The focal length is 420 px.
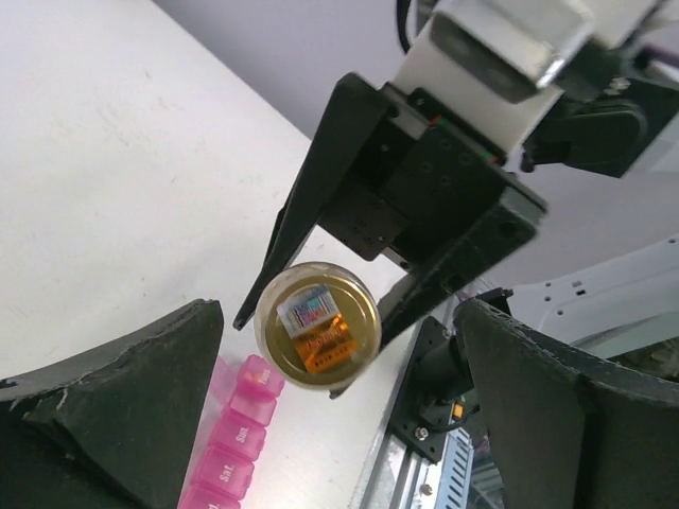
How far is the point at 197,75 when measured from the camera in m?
0.62

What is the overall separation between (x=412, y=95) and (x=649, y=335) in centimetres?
71.0

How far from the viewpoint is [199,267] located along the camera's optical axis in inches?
16.59

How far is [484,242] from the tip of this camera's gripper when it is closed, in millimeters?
69

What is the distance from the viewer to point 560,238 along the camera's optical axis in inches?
26.55

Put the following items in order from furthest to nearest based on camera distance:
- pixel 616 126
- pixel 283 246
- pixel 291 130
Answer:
pixel 291 130
pixel 616 126
pixel 283 246

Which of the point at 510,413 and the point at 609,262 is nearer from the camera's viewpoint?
the point at 510,413

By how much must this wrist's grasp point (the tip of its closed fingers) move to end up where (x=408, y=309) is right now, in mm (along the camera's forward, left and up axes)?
(41, -31, -5)

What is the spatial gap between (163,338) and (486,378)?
9.2cm

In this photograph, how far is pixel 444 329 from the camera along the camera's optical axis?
57.9cm

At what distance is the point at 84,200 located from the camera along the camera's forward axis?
39.1 cm

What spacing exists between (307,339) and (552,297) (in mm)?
343

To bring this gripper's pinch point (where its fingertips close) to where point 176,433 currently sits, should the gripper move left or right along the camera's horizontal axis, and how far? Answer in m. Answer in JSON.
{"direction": "left", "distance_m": 0.044}

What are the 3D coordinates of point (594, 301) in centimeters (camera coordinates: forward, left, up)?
(38.0, -23.5, -4.0)

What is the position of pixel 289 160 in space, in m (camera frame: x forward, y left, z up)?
(0.623, 0.076, 0.147)

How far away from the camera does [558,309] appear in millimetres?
394

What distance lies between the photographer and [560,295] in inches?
15.65

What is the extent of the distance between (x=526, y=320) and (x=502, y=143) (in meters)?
0.28

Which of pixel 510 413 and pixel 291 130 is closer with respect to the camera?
pixel 510 413

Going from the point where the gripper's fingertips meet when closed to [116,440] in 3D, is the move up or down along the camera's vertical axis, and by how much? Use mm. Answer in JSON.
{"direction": "down", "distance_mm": 18}

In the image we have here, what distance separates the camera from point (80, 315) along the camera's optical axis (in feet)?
1.08

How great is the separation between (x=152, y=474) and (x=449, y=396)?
42.7 cm

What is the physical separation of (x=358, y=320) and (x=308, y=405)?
290 mm

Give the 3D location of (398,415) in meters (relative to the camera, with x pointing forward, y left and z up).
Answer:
(0.447, -0.063, -0.169)

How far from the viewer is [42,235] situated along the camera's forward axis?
0.35 m

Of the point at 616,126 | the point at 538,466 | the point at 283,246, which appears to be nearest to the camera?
the point at 538,466

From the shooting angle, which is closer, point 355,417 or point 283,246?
point 283,246
